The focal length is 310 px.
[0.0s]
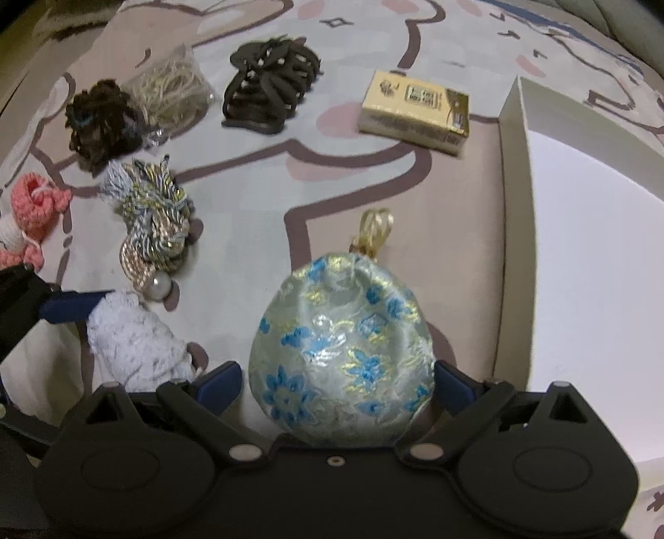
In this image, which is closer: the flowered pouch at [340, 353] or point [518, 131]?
flowered pouch at [340, 353]
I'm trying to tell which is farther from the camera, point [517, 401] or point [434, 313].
point [434, 313]
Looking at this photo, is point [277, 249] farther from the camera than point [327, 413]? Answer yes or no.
Yes
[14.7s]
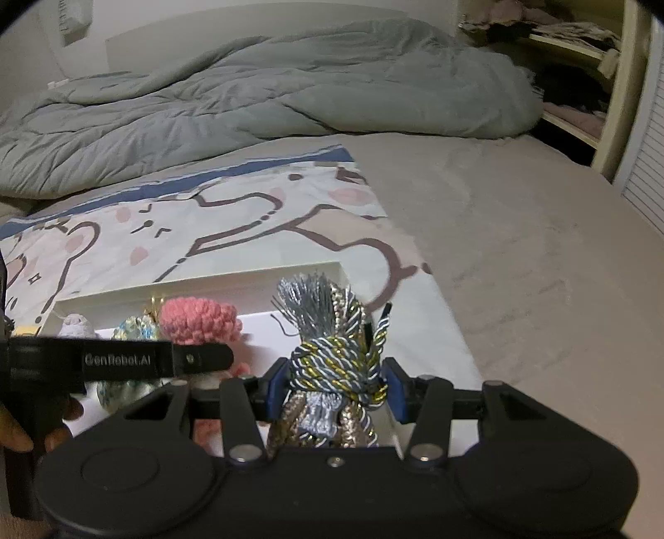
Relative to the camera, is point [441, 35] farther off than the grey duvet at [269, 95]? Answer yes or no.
Yes
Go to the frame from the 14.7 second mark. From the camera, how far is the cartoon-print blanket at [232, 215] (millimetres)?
400
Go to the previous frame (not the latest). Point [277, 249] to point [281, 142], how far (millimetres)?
84
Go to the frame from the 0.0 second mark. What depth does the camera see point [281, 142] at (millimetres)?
198
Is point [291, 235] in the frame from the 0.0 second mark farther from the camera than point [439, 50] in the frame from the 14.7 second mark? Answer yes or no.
No
